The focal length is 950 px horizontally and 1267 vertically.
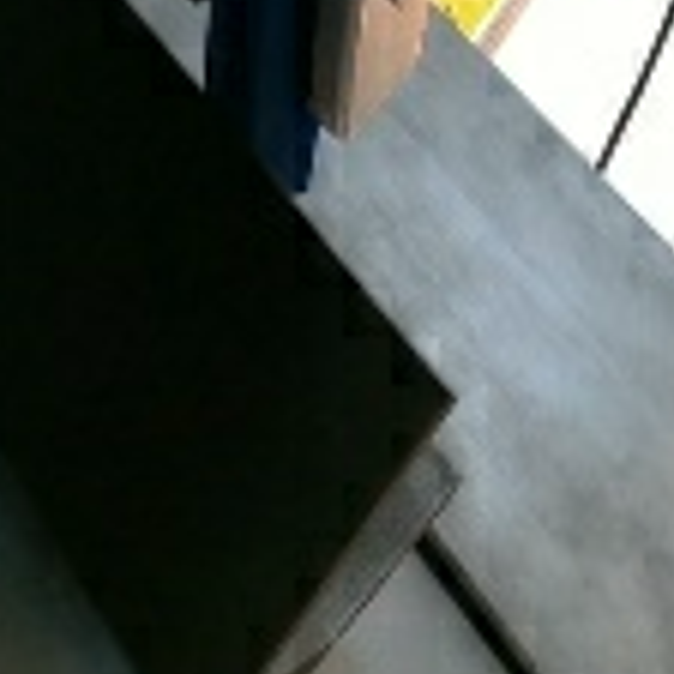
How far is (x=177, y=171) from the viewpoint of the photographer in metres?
0.132

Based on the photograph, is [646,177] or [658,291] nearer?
[658,291]

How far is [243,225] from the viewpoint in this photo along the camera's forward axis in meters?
0.129

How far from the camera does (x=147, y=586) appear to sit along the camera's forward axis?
128mm

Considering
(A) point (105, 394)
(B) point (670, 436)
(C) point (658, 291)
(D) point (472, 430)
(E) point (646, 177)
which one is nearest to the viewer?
(A) point (105, 394)

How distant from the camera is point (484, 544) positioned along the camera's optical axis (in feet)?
1.178

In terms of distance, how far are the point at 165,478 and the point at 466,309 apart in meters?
0.291

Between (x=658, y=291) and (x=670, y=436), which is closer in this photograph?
(x=670, y=436)

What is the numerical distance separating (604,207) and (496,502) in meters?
0.154

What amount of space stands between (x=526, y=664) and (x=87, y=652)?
9.82 inches

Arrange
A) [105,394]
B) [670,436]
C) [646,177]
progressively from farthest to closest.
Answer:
[646,177] > [670,436] > [105,394]

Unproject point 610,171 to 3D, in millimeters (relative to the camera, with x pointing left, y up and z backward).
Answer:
(-159, 74, -569)

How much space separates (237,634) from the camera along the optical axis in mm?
125

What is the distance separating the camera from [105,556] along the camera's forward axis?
129 mm

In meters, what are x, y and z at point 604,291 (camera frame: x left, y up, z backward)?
(-0.120, 0.016, -0.442)

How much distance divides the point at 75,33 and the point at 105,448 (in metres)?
0.047

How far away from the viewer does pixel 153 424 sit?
0.130 metres

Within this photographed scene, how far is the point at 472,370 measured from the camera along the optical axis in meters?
0.394

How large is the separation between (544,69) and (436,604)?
0.332 m

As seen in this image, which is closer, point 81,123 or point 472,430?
point 81,123

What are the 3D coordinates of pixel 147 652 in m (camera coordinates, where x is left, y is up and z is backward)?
(0.025, -0.031, -0.127)

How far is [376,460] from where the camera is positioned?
122 mm

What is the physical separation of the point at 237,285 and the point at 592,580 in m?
0.270
